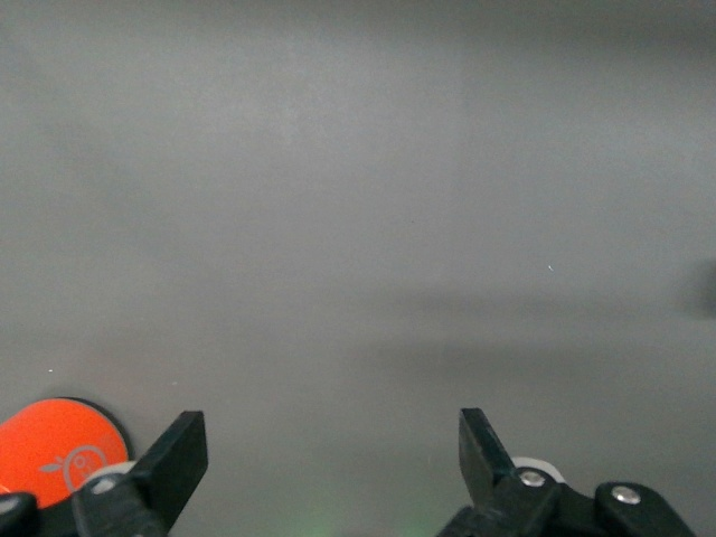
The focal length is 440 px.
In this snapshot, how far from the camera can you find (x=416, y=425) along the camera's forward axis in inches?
24.63

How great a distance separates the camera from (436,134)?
0.541 meters

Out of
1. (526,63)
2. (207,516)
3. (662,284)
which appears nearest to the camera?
(526,63)

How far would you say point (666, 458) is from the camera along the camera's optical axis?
0.618m

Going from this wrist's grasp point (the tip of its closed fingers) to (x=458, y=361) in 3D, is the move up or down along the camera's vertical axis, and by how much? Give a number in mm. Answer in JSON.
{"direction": "down", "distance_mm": 61}

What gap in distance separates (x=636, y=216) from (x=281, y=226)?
1.503ft

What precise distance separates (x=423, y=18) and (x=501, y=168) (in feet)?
0.667

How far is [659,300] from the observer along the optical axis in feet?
1.874

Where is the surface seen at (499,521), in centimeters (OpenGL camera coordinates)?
(2.8, -5.0, -8.6)

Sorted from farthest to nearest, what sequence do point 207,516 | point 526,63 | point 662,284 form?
point 207,516
point 662,284
point 526,63

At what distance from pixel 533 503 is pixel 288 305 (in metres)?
0.520

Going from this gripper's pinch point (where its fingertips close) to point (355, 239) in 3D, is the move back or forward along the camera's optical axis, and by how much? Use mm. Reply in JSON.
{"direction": "forward", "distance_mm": 409}

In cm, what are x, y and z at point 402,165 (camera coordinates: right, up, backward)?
(5.2, 13.8, -55.1)

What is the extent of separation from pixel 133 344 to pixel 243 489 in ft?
0.905

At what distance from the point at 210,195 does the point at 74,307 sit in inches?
10.29

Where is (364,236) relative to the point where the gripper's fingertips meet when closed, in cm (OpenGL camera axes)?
(1.4, 11.1, -40.8)

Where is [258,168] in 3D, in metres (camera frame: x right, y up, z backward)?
(-0.133, 0.136, -0.560)

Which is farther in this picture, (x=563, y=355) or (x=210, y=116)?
(x=563, y=355)

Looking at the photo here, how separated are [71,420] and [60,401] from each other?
0.112 ft

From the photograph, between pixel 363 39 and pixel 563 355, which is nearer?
pixel 363 39

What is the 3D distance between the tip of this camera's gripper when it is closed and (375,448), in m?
0.512

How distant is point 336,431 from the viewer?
634mm

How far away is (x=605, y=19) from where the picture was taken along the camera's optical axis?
507mm

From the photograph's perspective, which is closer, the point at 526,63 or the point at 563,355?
the point at 526,63

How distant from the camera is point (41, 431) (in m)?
0.582

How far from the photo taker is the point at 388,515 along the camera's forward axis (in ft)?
2.162

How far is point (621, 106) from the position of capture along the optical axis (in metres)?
0.525
